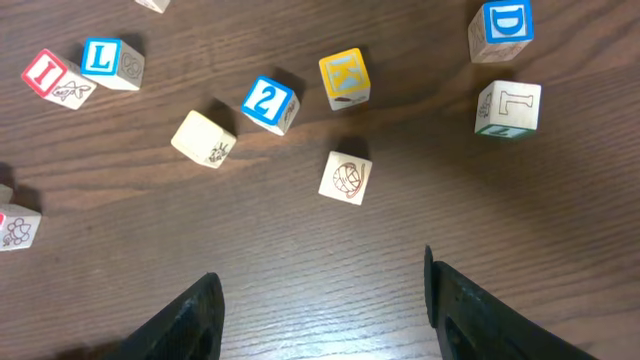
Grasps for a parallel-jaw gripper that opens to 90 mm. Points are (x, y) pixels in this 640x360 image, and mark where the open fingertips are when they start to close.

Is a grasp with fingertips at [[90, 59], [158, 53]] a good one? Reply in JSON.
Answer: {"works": true}

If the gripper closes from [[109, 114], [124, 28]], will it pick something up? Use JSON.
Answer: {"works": true}

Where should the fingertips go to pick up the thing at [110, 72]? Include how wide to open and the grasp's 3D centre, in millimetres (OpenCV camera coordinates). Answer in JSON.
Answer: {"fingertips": [[111, 103], [131, 38]], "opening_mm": 58, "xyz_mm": [-164, -91, 271]}

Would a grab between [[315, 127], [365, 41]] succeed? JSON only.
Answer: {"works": true}

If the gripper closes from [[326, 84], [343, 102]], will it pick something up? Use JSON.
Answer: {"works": false, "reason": "too_narrow"}

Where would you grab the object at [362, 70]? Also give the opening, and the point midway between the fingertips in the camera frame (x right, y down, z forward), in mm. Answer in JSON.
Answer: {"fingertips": [[312, 96], [377, 76]], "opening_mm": 52, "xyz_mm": [21, -71, 250]}

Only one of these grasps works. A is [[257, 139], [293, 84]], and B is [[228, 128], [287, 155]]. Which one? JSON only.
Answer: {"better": "A", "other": "slips"}

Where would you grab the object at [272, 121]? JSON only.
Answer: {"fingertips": [[258, 156], [290, 65]]}

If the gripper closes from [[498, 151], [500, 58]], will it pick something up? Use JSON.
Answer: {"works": false, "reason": "blocked"}

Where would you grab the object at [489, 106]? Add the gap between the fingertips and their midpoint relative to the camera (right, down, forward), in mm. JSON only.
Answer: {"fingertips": [[491, 156], [503, 75]], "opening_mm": 62, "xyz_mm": [133, -46, 237]}

